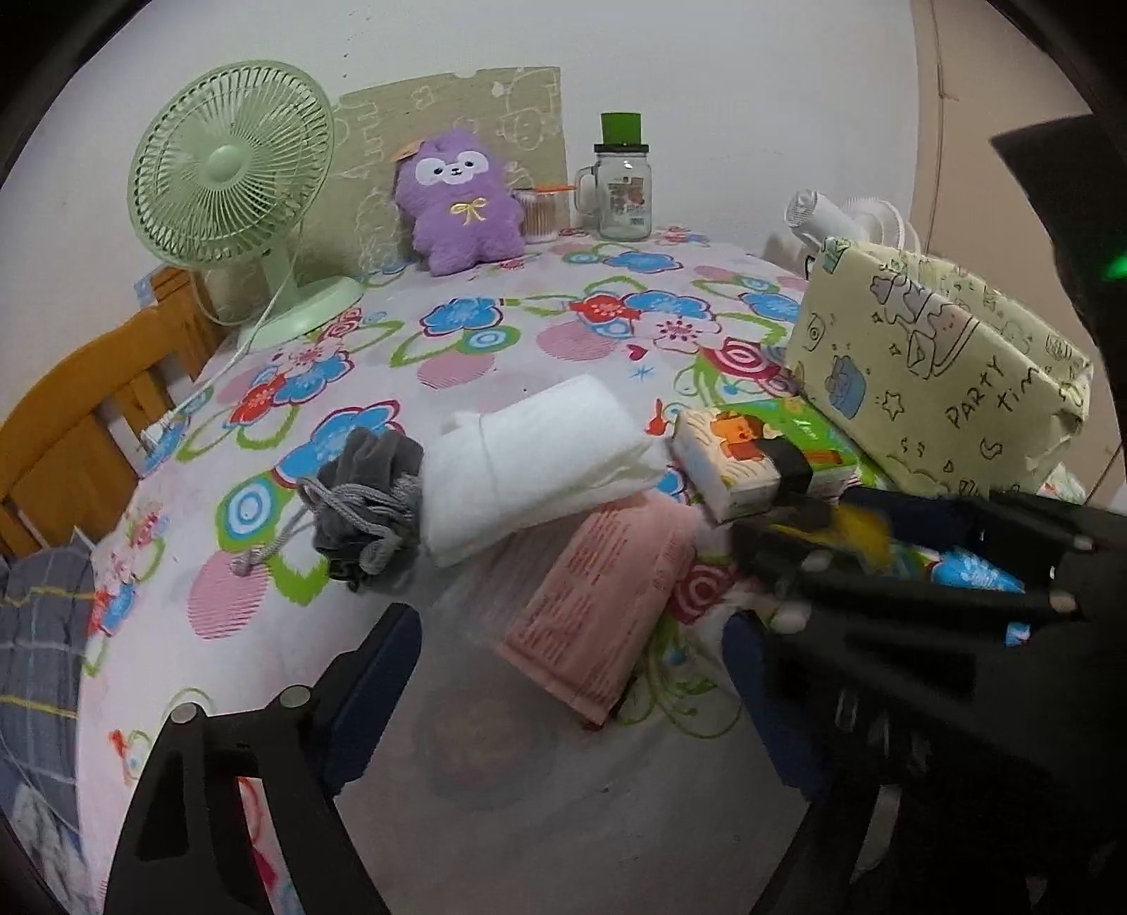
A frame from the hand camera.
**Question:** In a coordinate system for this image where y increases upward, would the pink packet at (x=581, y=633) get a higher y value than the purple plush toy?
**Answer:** no

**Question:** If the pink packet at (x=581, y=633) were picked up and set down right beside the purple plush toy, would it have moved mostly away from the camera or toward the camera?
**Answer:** away from the camera

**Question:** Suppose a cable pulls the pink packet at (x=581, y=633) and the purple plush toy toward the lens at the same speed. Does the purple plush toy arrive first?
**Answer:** no

